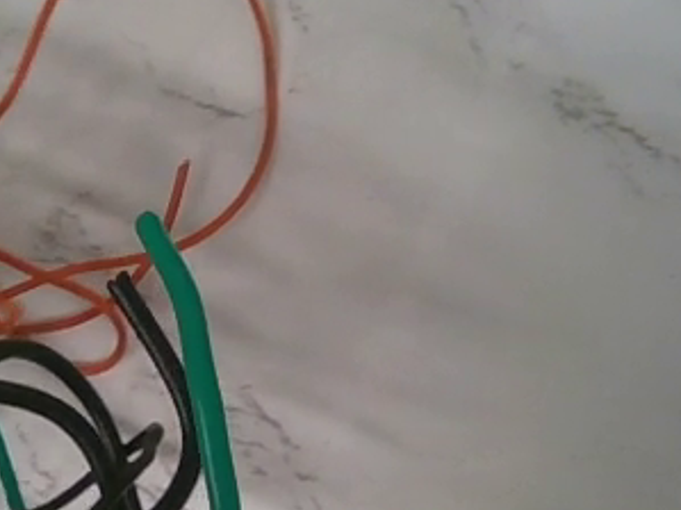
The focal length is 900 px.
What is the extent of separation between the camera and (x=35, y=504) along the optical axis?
0.164 metres

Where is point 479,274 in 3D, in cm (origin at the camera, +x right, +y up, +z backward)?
(2.3, -0.4, -15.5)

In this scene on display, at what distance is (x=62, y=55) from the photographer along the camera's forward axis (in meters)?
0.176

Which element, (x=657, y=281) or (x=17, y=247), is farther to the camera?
(x=17, y=247)

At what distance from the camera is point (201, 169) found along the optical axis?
0.167 meters

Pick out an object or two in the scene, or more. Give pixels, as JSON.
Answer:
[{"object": "green cable", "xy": [208, 440]}]

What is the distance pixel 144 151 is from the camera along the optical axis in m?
0.170

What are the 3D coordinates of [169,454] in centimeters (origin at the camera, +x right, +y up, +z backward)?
(-3.1, -3.6, -16.0)

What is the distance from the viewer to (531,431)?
15.0cm

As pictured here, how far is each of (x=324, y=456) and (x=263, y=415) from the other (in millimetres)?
13

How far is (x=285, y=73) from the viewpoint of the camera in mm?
167

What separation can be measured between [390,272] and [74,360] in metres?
0.062

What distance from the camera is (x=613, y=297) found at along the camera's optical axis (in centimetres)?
15.1

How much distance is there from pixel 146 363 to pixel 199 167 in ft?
0.124

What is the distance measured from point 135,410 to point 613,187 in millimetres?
91

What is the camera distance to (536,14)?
0.160m
